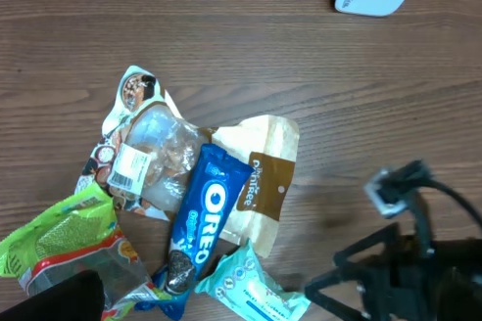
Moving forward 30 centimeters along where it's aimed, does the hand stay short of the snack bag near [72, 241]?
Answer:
Nope
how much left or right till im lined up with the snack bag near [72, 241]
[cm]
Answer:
It's 18.8 centimeters left.
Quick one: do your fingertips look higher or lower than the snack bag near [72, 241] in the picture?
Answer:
The fingertips are lower in the picture.
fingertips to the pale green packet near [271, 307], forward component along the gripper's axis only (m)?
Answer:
It's 0.177 meters.
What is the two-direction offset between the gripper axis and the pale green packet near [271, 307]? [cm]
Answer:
You'd move 0.7 centimeters right and 20.8 centimeters down.
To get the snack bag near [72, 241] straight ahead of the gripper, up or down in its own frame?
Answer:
Move down.
